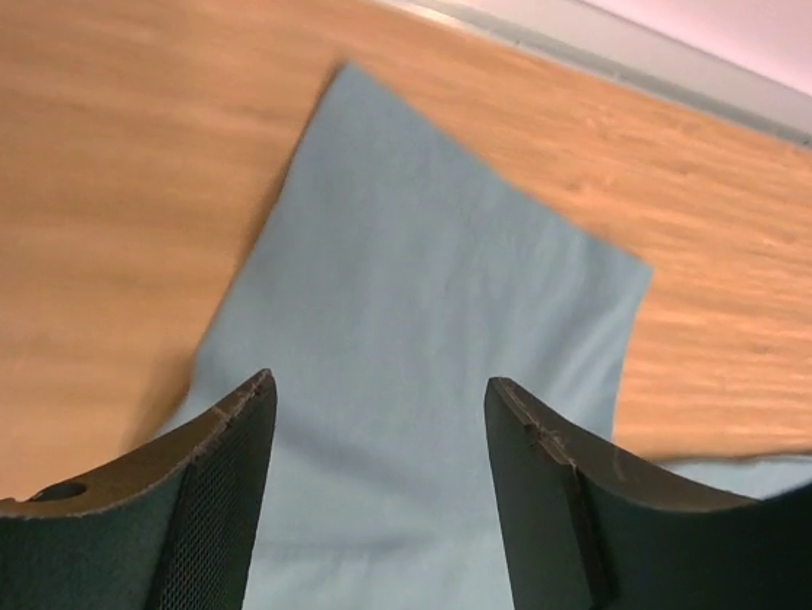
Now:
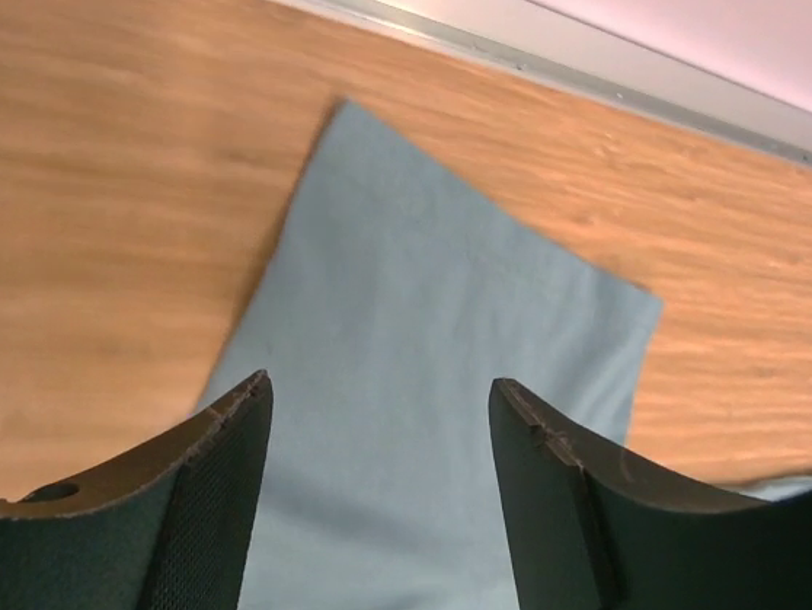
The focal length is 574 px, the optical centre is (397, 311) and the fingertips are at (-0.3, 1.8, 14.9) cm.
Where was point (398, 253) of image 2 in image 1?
[393, 209]
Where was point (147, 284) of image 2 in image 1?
[161, 222]
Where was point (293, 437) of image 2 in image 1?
[290, 377]
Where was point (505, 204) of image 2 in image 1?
[498, 168]
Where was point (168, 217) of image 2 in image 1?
[181, 162]
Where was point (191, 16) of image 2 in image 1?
out of view
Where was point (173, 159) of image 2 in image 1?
[187, 110]
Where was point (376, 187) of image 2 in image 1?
[373, 145]
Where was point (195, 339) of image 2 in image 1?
[203, 275]
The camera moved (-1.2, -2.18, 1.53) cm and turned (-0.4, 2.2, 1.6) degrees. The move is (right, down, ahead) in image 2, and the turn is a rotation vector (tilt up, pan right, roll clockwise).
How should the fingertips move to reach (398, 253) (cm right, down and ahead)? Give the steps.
Match in image 1: (393, 209)
Lens distortion: small
Corrected for the turn = (393, 209) rotated by (0.4, -2.2, -1.6) degrees = (368, 205)
Disparity in y = 205 - 253 = -48 px
Pixels from centre = 205 - 311 = -106 px
Depth = (focal length × move down - pixels from centre × move ahead) / disparity = (574 × (-2.18) - (-106) × 1.53) / (-48) = (-1251.32 - (-162.18)) / (-48) = -1089.14 / (-48) = 22.7 cm
Right of the camera = (x - centre x) × depth / focal length = (398 - 397) × 22.7 / 574 = 0.0 cm
Down from the camera = (y - centre y) × depth / focal length = (253 - 311) × 22.7 / 574 = -2.3 cm
Offset = (right, down, depth) - fingertips = (0.0, -2.3, 22.7) - (-0.3, 1.8, 14.9) = (0.3, -4.1, 7.8) cm
Would the fingertips close on that exact spot? no
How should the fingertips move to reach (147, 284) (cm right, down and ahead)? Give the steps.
Match in image 1: (161, 222)
Lens distortion: small
Corrected for the turn = (161, 222) rotated by (0.4, -2.2, -1.6) degrees = (132, 223)
Disparity in y = 223 - 284 = -61 px
Pixels from centre = 223 - 311 = -88 px
Depth = (focal length × move down - pixels from centre × move ahead) / disparity = (574 × (-2.18) - (-88) × 1.53) / (-61) = (-1251.32 - (-134.64)) / (-61) = -1116.68 / (-61) = 18.3 cm
Right of the camera = (x - centre x) × depth / focal length = (147 - 397) × 18.3 / 574 = -8.0 cm
Down from the camera = (y - centre y) × depth / focal length = (284 - 311) × 18.3 / 574 = -0.9 cm
Offset = (right, down, depth) - fingertips = (-8.0, -0.9, 18.3) - (-0.3, 1.8, 14.9) = (-7.7, -2.7, 3.4) cm
Would the fingertips close on that exact spot? no
